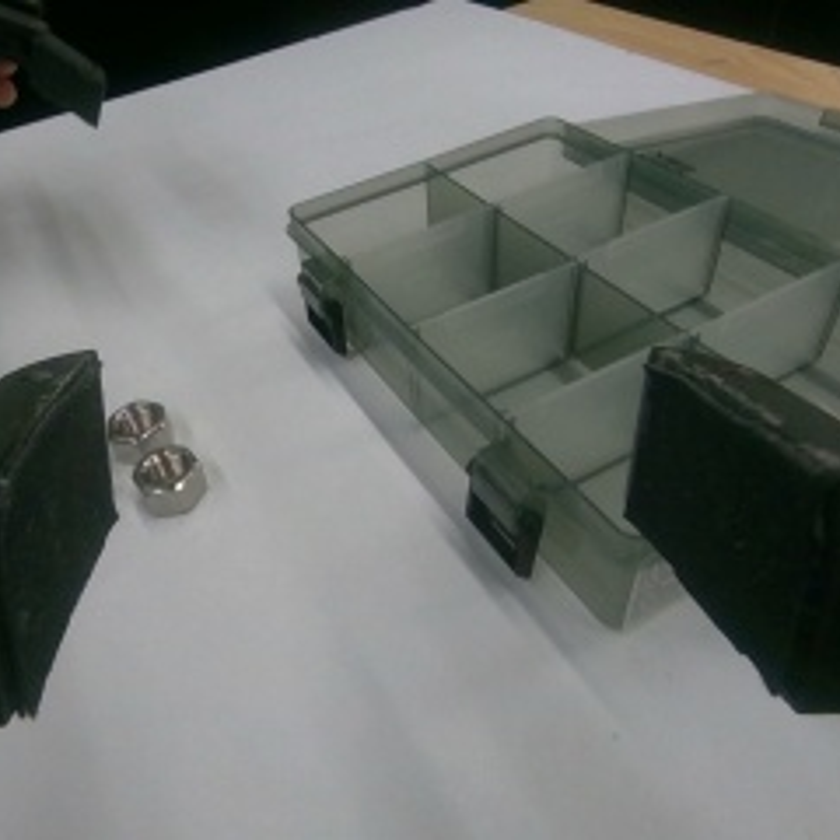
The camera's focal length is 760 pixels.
Please check if the nut @ (173, 470)'s width goes beyond 4 centimetres. Return a boolean.

false

